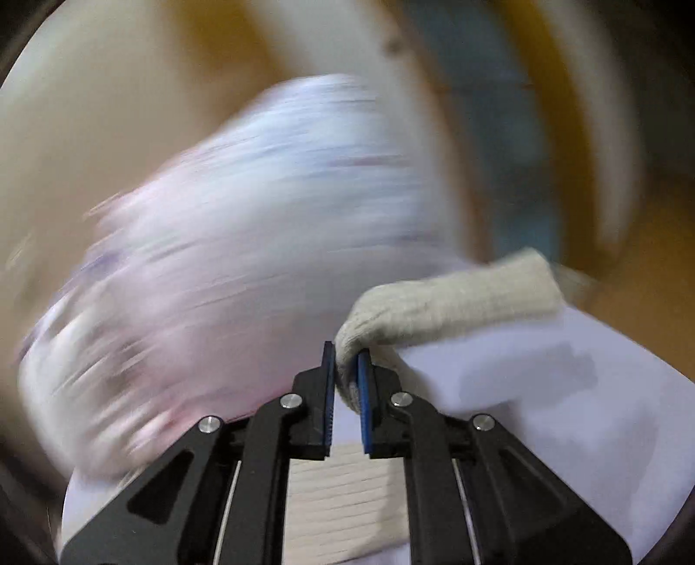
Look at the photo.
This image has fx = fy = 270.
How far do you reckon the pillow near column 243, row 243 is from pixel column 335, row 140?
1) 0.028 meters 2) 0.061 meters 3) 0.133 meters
3
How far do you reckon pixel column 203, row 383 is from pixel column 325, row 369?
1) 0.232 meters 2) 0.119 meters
1
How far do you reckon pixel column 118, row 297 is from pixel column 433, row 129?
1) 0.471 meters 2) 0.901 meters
2
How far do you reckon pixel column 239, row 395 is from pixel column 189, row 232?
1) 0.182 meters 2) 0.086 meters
1
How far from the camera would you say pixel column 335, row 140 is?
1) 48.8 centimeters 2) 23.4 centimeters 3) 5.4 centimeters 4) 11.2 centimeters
2
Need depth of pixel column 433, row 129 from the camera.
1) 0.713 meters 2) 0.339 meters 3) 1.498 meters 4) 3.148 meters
1
